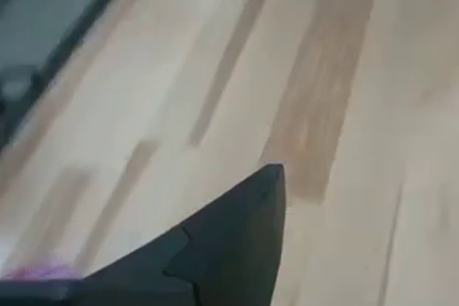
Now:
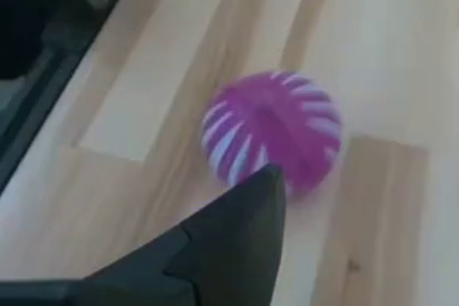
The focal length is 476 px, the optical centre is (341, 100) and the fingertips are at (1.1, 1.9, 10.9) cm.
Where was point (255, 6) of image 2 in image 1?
[83, 183]
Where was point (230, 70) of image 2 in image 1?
[46, 245]
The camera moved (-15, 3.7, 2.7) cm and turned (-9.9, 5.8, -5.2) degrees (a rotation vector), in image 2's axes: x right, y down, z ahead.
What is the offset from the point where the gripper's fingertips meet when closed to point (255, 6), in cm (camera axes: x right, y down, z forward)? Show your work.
Same point in image 1: (83, 183)
Lens distortion: small
With the camera's turn undone = (83, 183) rotated by (9.9, -5.8, 5.2) degrees = (17, 75)
Parallax in x = 17 - 255 = -238 px
Pixels from centre = 17 - 341 = -324 px
Depth = (focal length · move right - pixels from centre · move ahead) / parallax = (476 · (-15) - (-324) · 2.7) / (-238) = (-7140 - (-874.8)) / (-238) = -6265.2 / (-238) = 26.3 cm
Right of the camera = (x - centre x) · depth / focal length = (255 - 341) · 26.3 / 476 = -4.8 cm
Down from the camera = (y - centre y) · depth / focal length = (6 - 100) · 26.3 / 476 = -5.2 cm
Offset = (right, down, depth) - fingertips = (-4.8, -5.2, 26.3) - (1.1, 1.9, 10.9) = (-5.9, -7.1, 15.4) cm
Between the fingers? no
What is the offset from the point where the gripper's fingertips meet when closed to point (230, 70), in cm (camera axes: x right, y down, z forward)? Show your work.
Same point in image 1: (46, 245)
Lens distortion: small
With the camera's turn undone = (46, 245) rotated by (9.9, -5.8, 5.2) degrees = (-23, 136)
Parallax in x = -23 - 230 = -253 px
Pixels from centre = -23 - 341 = -364 px
Depth = (focal length · move right - pixels from centre · move ahead) / parallax = (476 · (-15) - (-364) · 2.7) / (-253) = (-7140 - (-982.8)) / (-253) = -6157.2 / (-253) = 24.3 cm
Right of the camera = (x - centre x) · depth / focal length = (230 - 341) · 24.3 / 476 = -5.7 cm
Down from the camera = (y - centre y) · depth / focal length = (70 - 100) · 24.3 / 476 = -1.5 cm
Offset = (right, down, depth) - fingertips = (-5.7, -1.5, 24.3) - (1.1, 1.9, 10.9) = (-6.8, -3.4, 13.4) cm
Between the fingers? no
